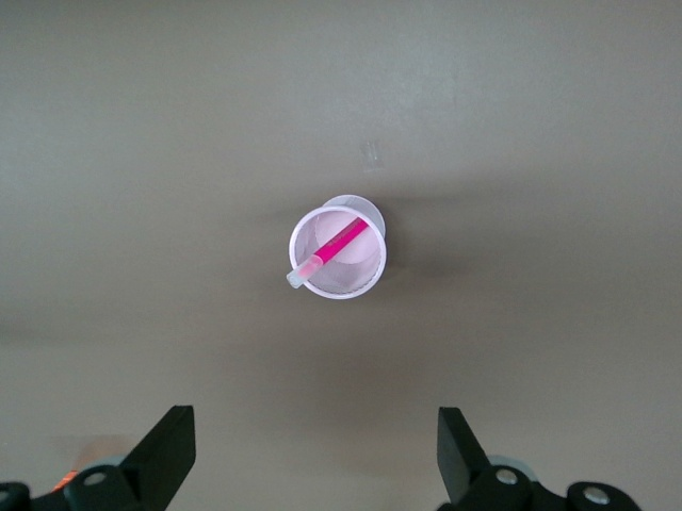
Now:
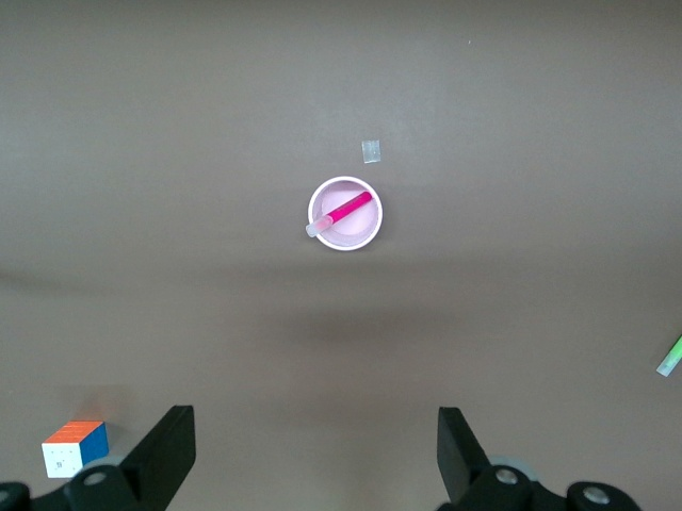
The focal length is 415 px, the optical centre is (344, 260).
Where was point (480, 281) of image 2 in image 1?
[522, 310]
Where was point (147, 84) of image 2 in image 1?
[87, 96]
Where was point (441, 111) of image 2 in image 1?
[461, 95]
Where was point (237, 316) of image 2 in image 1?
[230, 361]
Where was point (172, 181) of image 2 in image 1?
[135, 212]
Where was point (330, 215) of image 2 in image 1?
[319, 255]
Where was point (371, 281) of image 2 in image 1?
[384, 316]
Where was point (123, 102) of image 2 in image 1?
[63, 121]
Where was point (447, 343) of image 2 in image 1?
[482, 384]
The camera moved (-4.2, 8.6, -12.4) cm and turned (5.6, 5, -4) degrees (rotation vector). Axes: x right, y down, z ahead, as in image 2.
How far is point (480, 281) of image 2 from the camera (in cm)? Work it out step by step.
Match in image 1: (522, 310)
Lens distortion: small
Without the rotation = (522, 310) rotated by (-5.6, -5, 4) degrees = (478, 360)
Shift in y = 360 - 281 = 79 px
Pixels from centre = 360 - 260 = 100 px
Depth = (focal length * move down - pixels from centre * move ahead) / shift = (415 * 8.6 - 100 * (-12.4)) / 79 = (3569 - (-1240)) / 79 = 4809 / 79 = 60.9 cm
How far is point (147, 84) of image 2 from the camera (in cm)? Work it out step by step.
Match in image 1: (87, 96)
Lens distortion: small
Without the rotation = (87, 96) rotated by (-5.6, -5, 4) degrees = (56, 114)
Shift in x = 56 - 147 = -91 px
Pixels from centre = 56 - 344 = -288 px
Depth = (focal length * move right - pixels from centre * move ahead) / shift = (415 * (-4.2) - (-288) * (-12.4)) / (-91) = (-1743 - 3571.2) / (-91) = -5314.2 / (-91) = 58.4 cm
